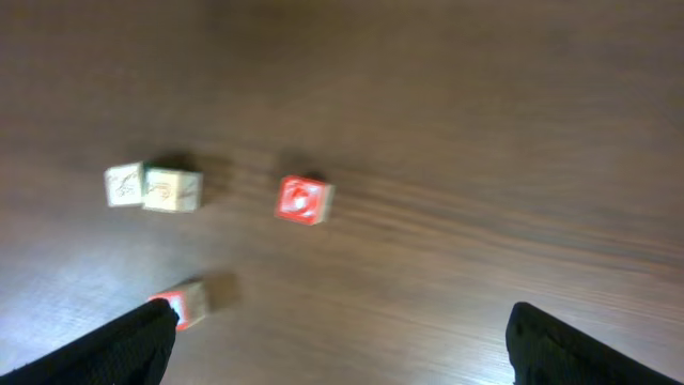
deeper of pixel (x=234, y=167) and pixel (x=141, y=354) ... Pixel (x=234, y=167).
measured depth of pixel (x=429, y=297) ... 26.5cm.
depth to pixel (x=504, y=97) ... 25.7cm.
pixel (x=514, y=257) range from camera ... 25.5cm.
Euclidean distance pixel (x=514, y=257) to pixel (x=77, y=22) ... 42.9cm.
